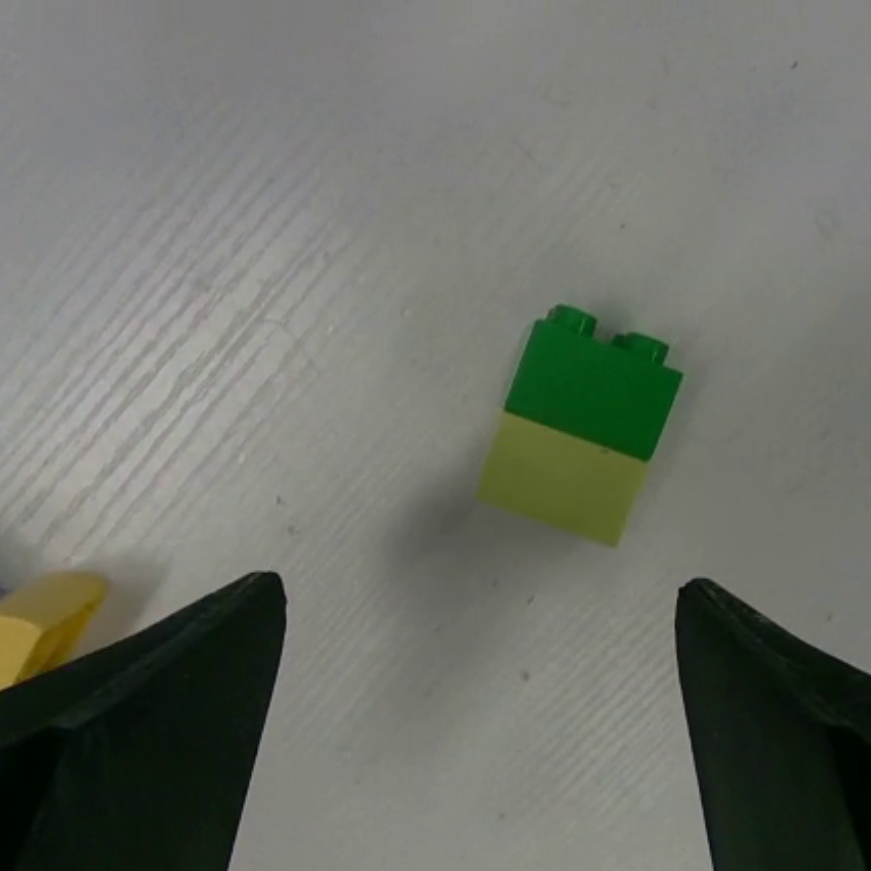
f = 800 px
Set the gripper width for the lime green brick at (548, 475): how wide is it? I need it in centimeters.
The width of the lime green brick at (548, 475) is 1.8 cm.
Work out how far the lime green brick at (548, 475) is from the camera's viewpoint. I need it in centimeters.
The range from the camera to the lime green brick at (548, 475) is 15.9 cm.
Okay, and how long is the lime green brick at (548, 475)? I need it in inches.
The longest side of the lime green brick at (548, 475) is approximately 1.2 in.
